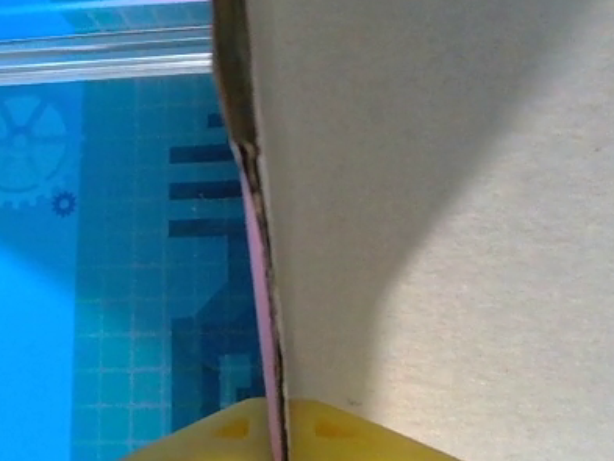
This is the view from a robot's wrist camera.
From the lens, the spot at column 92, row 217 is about 27.1 inches away.
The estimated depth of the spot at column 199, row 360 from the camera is 26.0 inches.
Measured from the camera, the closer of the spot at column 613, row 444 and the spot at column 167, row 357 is the spot at column 613, row 444.
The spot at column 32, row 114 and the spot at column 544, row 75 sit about 27.9 inches from each other.
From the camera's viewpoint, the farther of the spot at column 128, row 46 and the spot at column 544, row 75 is the spot at column 128, row 46.
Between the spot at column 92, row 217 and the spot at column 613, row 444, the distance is 25.2 inches.
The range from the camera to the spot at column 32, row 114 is 27.9 inches.
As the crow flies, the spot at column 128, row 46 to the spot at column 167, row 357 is 14.0 inches.
